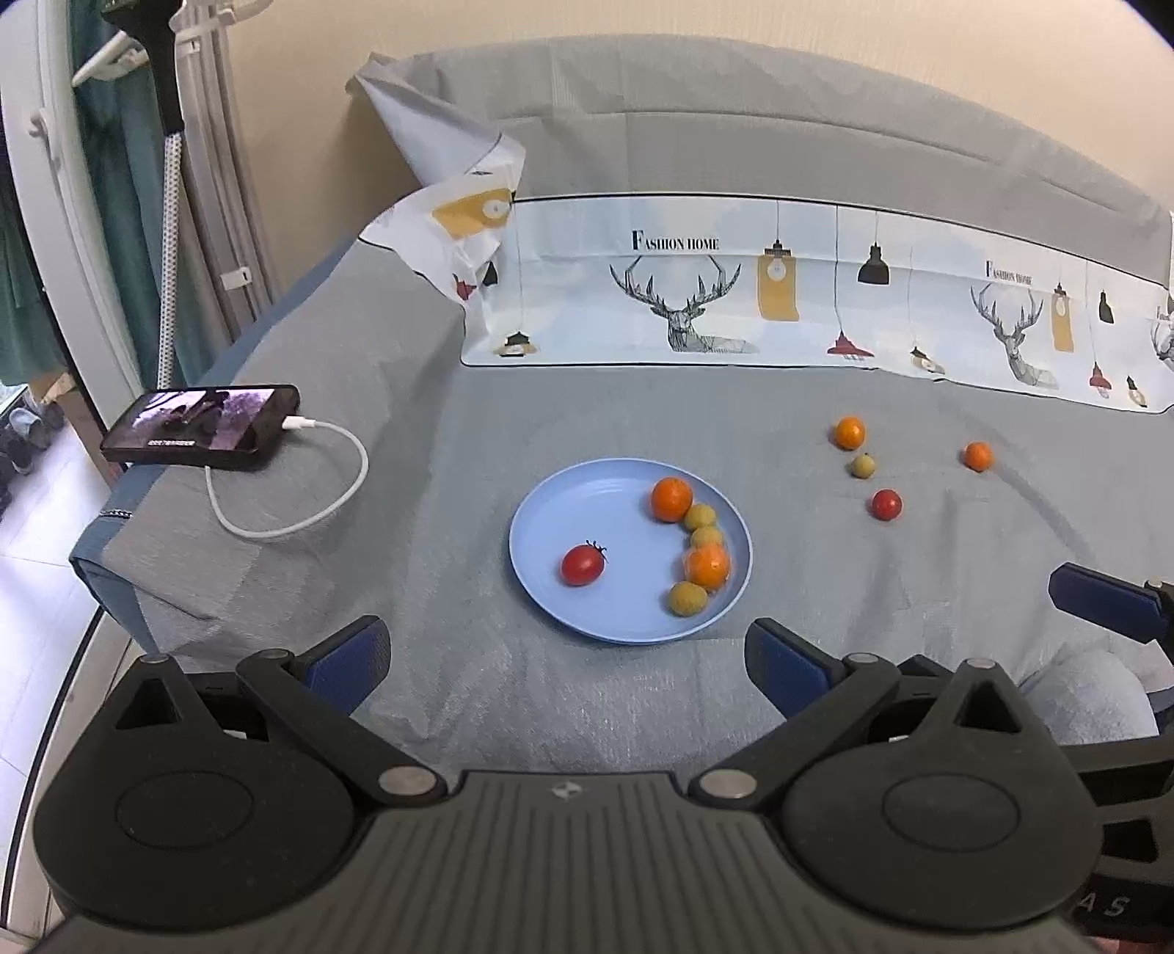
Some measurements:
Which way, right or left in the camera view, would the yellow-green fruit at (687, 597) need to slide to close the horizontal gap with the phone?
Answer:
left
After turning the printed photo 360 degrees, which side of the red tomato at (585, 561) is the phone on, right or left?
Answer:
left
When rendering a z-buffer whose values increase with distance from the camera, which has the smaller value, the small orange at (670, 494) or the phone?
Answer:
the phone
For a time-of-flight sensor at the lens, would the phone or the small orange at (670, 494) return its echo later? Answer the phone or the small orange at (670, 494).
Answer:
the small orange
